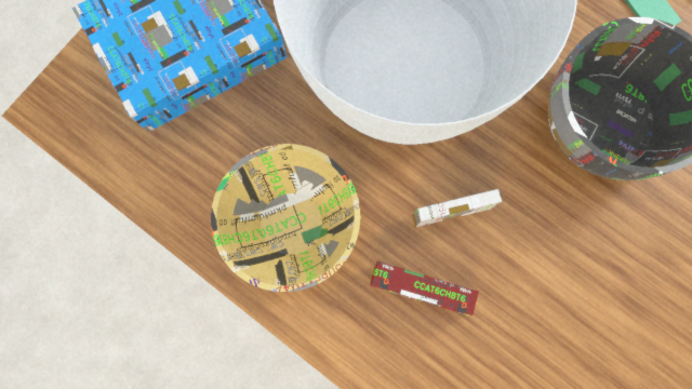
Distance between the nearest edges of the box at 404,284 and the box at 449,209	3.9cm
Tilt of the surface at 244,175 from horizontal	67°
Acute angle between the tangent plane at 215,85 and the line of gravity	0°
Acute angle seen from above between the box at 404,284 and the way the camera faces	72°
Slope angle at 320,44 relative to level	72°
